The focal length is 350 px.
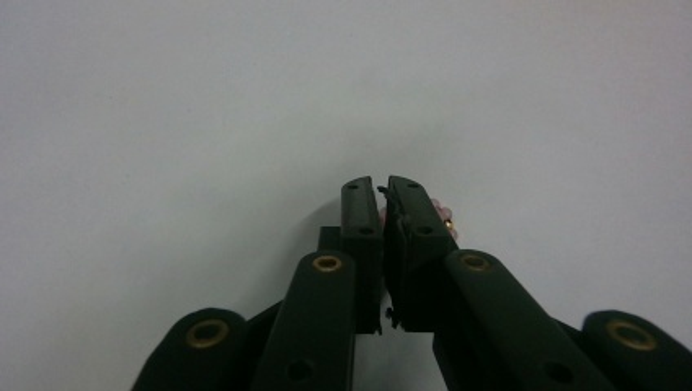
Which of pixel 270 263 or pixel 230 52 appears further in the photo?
pixel 230 52

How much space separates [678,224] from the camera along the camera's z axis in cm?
11.0

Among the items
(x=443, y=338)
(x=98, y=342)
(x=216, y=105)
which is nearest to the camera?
(x=443, y=338)

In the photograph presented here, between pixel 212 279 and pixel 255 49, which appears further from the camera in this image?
pixel 255 49

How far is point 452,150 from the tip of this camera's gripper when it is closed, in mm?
36

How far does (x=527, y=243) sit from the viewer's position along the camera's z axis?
107mm

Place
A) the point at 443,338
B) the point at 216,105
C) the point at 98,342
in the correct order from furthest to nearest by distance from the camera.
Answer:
the point at 216,105, the point at 98,342, the point at 443,338

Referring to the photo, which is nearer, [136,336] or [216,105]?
[136,336]

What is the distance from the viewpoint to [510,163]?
0.120 meters

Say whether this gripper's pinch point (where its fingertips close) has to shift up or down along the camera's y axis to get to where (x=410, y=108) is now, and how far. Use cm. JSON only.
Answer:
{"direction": "up", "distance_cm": 3.9}

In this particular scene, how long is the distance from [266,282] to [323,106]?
0.066 meters

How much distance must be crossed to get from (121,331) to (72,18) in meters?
0.138

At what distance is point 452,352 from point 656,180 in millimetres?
102

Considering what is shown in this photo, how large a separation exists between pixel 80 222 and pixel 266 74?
8.2 centimetres

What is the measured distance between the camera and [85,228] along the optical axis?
0.361 feet

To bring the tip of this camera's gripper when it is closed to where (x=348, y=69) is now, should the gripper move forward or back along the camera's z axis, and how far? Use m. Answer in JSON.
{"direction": "forward", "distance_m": 0.026}

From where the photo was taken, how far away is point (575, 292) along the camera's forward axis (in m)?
0.101

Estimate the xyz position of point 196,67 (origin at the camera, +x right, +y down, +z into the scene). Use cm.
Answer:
(-5.8, -5.0, 13.9)

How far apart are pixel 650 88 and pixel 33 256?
22.1 cm

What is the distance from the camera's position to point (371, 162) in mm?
120

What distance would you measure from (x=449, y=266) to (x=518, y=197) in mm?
58

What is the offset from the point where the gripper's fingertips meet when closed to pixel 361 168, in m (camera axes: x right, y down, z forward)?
(-0.005, -0.016, 0.007)

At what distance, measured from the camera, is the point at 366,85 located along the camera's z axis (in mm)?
135

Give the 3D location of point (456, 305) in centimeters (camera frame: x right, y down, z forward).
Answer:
(2.1, 2.1, 6.6)

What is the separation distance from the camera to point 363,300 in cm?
7.7

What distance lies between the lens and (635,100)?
0.131m

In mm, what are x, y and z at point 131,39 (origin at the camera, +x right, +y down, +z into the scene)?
(-89, -65, 146)
